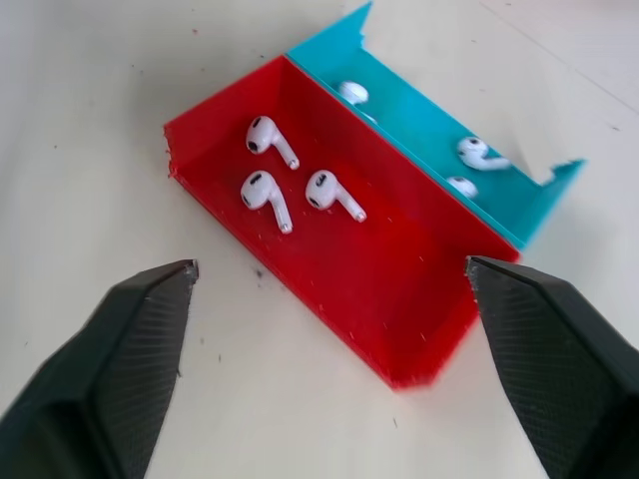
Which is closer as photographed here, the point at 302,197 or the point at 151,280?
the point at 151,280

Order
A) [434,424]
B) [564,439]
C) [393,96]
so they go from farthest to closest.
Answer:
[393,96] > [434,424] > [564,439]

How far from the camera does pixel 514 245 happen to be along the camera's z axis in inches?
7.63

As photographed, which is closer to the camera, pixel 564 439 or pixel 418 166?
pixel 564 439

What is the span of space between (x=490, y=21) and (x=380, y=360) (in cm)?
30.2

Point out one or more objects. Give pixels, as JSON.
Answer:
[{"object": "red tray", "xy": [400, 299]}, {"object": "blue tray", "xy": [519, 216]}]

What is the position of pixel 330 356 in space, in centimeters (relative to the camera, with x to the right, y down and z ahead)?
(0.8, 5.8, 19.6)

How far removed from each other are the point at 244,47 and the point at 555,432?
0.266 meters

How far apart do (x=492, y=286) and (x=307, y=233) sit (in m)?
0.130

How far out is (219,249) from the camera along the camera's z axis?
208 mm

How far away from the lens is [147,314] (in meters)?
0.071

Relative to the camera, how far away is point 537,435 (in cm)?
7.3

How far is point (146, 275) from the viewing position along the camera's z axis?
0.275ft

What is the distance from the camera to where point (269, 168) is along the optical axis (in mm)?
223

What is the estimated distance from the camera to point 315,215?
8.54 inches

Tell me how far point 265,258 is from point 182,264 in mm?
107

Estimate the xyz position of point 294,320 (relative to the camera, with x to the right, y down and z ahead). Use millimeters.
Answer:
(-10, 41, 201)

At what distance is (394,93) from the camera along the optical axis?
0.875 ft
